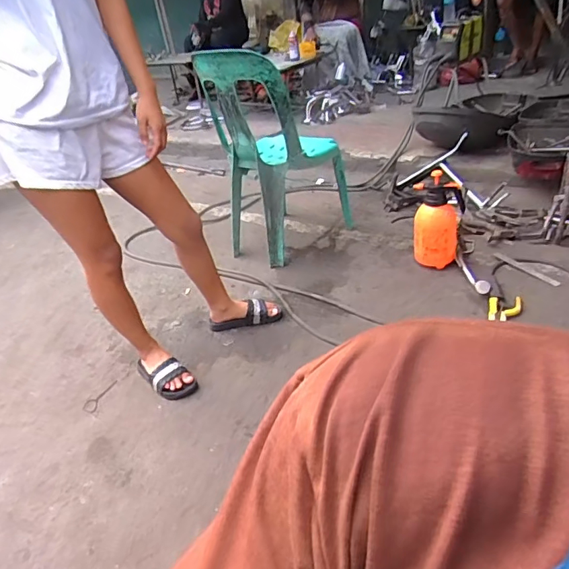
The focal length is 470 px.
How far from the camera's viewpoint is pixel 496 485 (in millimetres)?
162

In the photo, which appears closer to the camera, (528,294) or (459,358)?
(459,358)

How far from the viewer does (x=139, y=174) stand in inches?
42.50

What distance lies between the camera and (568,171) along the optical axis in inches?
68.92

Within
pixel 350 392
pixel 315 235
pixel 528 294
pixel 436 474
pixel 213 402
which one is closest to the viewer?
pixel 436 474

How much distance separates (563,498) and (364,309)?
1334mm

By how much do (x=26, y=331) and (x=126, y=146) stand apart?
935 mm

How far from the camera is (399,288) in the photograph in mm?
1563

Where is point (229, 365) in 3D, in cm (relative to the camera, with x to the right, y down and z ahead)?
(-15.8, 23.1, 133.5)

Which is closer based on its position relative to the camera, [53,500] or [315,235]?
[53,500]

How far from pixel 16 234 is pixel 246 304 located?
1.625 m

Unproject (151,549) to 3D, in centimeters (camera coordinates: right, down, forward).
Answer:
(-26.0, 51.7, 91.5)

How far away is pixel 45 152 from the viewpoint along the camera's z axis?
902 millimetres

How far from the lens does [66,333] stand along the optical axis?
159.7 cm

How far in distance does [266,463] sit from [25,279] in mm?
2097

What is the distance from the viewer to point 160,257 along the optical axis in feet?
6.715

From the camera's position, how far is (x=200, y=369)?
4.362 feet

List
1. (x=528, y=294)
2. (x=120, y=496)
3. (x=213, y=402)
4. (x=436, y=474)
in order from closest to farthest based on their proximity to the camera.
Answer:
(x=436, y=474), (x=120, y=496), (x=213, y=402), (x=528, y=294)

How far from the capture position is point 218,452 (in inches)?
42.72

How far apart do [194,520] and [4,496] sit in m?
0.459

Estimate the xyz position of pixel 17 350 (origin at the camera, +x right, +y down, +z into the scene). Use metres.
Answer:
(-0.883, 0.219, 1.546)

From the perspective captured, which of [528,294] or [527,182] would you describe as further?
[527,182]

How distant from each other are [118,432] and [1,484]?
0.897 ft
